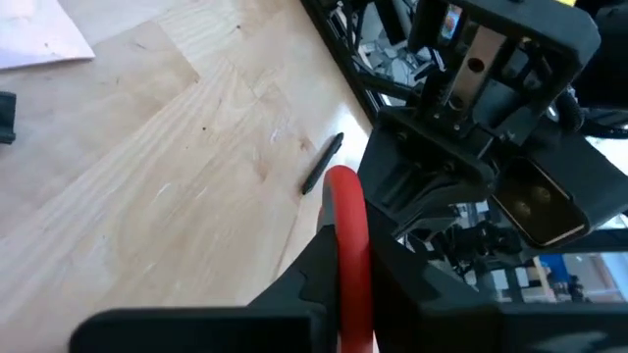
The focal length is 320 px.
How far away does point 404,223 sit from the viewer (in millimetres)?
153

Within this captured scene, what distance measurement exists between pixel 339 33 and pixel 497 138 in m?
0.393

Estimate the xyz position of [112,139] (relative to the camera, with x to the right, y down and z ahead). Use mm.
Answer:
(-112, -22, 172)

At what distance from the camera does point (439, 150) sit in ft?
0.465

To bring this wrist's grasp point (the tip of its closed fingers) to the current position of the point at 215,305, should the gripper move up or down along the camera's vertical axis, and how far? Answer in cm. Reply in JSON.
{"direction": "down", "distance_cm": 6.2}

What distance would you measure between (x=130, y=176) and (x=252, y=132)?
11.7cm

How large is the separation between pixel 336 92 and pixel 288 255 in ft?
0.887

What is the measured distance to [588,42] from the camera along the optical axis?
90 mm

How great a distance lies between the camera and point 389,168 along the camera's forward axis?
0.509 ft

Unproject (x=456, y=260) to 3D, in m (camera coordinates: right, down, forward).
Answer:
(0.319, 0.184, 0.719)

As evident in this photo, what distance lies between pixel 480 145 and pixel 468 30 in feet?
0.159

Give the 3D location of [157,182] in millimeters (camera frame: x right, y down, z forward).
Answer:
(-94, 2, 187)

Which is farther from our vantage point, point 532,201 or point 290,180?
point 290,180

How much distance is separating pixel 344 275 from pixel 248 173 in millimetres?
186

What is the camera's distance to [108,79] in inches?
7.07

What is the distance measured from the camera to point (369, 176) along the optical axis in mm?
154

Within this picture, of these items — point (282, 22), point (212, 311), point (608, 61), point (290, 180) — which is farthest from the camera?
point (282, 22)

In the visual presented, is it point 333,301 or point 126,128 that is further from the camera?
point 126,128

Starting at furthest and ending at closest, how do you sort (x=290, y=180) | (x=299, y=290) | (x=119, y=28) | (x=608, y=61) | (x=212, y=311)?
(x=290, y=180) → (x=119, y=28) → (x=608, y=61) → (x=299, y=290) → (x=212, y=311)

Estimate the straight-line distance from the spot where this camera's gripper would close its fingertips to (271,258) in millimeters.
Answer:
153

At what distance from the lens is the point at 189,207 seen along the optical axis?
7.91 inches

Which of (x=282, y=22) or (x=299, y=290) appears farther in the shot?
(x=282, y=22)

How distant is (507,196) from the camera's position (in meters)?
0.178

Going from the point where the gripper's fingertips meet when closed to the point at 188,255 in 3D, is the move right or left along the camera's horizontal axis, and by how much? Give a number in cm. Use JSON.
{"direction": "left", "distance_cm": 8.7}

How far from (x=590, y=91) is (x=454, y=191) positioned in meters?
0.094

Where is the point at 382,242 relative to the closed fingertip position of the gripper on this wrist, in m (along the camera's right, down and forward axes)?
(0.008, -0.002, -0.022)

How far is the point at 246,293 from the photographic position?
0.718 ft
